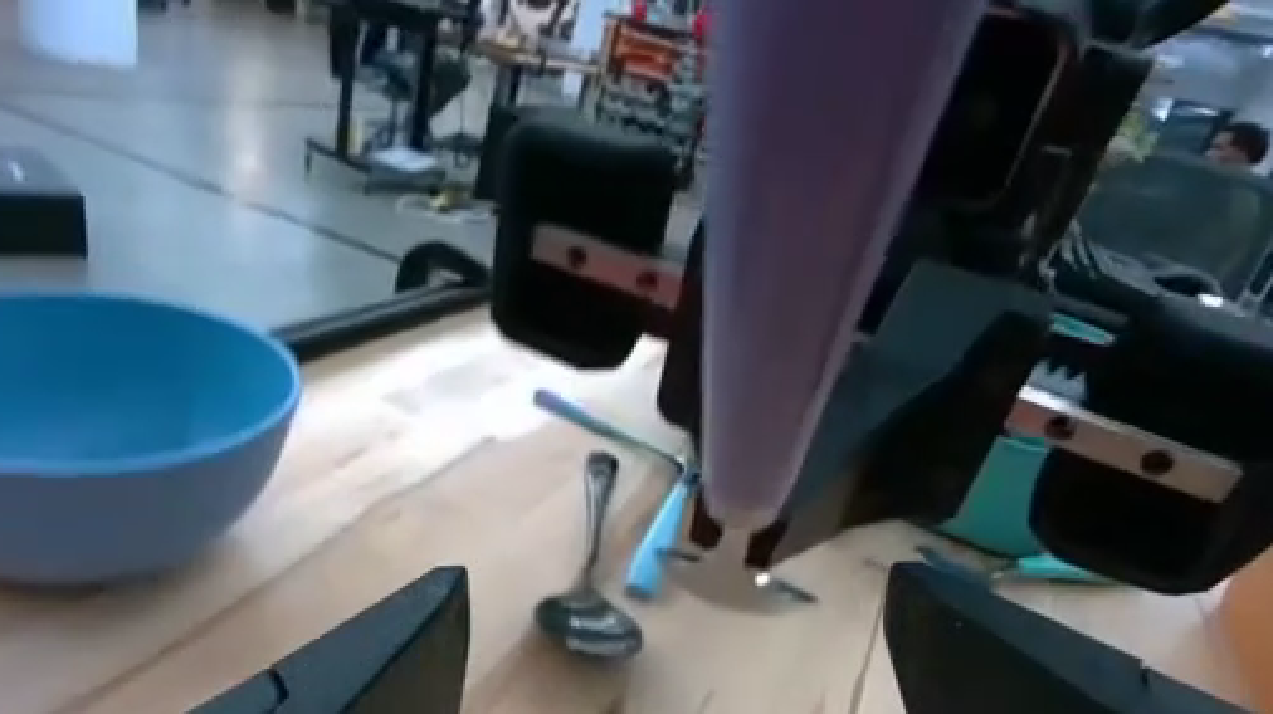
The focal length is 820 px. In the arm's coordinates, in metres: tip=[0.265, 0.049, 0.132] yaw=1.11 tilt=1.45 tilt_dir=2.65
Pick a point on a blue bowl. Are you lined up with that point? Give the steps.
Blue bowl: at (51, 426)
Spot straight below the gripper: (684, 597)
Offset right in the picture ≈ -0.221 m
Offset up in the picture ≈ 0.218 m
Picture right, in the arm's axes = (cos(yaw), sin(yaw)) = (cos(1.11), sin(1.11)) = (0.445, 0.896)
Picture up, in the arm's axes = (-sin(yaw), cos(yaw)) = (-0.896, 0.445)
Move = offset right × picture right + offset up × picture up = -0.221 × (0.445, 0.896) + 0.218 × (-0.896, 0.445) = (-0.294, -0.101) m
Goal = tip + move = (0.265, 0.049) + (-0.294, -0.101) = (-0.029, -0.052) m
Distance to move = √((-0.294)² + (-0.101)²) = 0.311 m
Lined up (within 0.02 m)? 0.311 ≥ 0.02, so no
